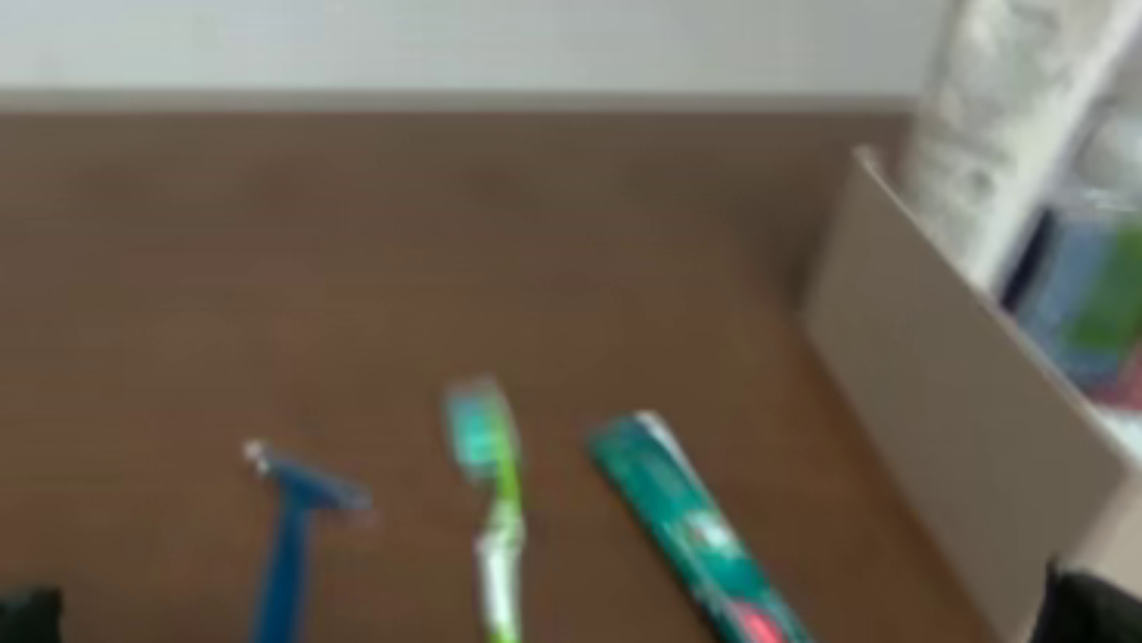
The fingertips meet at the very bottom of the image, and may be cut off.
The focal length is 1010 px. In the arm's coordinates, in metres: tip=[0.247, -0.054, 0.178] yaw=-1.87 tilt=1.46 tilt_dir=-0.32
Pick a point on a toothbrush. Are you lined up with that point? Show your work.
Toothbrush: at (476, 408)
Where the gripper would land if it went straight down: below the picture
Gap right in the picture: about 0.008 m
Gap up in the picture: about 0.245 m
Picture right, in the arm's axes = (cos(yaw), sin(yaw)) = (cos(-1.87), sin(-1.87)) = (-0.295, -0.956)
Picture up, in the arm's axes = (-sin(yaw), cos(yaw)) = (0.956, -0.295)
Move = gap right * picture right + gap up * picture up = 0.008 * (-0.295, -0.956) + 0.245 * (0.956, -0.295) = (0.232, -0.080) m
Goal = tip + move = (0.247, -0.054) + (0.232, -0.080) = (0.479, -0.134) m
Length of the move = sqrt(0.232^2 + (-0.080)^2) = 0.245 m
Lined up (within 0.02 m)? 0.245 >= 0.02, so no
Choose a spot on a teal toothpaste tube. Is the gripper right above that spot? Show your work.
Teal toothpaste tube: at (634, 448)
Where the gripper would land if it went straight down: below the picture
Gap right in the picture: about 0.068 m
Gap up in the picture: about 0.221 m
Picture right, in the arm's axes = (cos(yaw), sin(yaw)) = (cos(-1.87), sin(-1.87)) = (-0.295, -0.956)
Picture up, in the arm's axes = (-sin(yaw), cos(yaw)) = (0.956, -0.295)
Move = gap right * picture right + gap up * picture up = 0.068 * (-0.295, -0.956) + 0.221 * (0.956, -0.295) = (0.191, -0.130) m
Goal = tip + move = (0.247, -0.054) + (0.191, -0.130) = (0.438, -0.184) m
Length of the move = sqrt(0.191^2 + (-0.130)^2) = 0.231 m
Lined up (within 0.02 m)? 0.231 >= 0.02, so no
